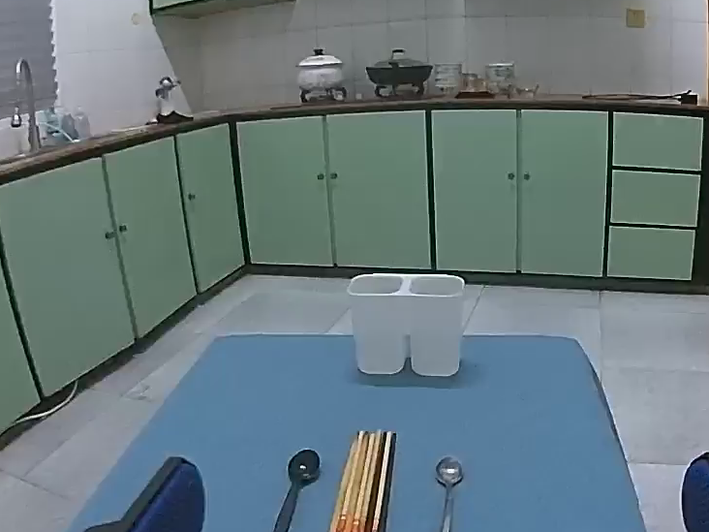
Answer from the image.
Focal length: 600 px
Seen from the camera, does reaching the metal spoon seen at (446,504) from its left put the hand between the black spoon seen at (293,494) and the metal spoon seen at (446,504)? Yes
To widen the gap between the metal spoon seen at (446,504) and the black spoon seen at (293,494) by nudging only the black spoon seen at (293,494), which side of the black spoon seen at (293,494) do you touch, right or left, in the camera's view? Right
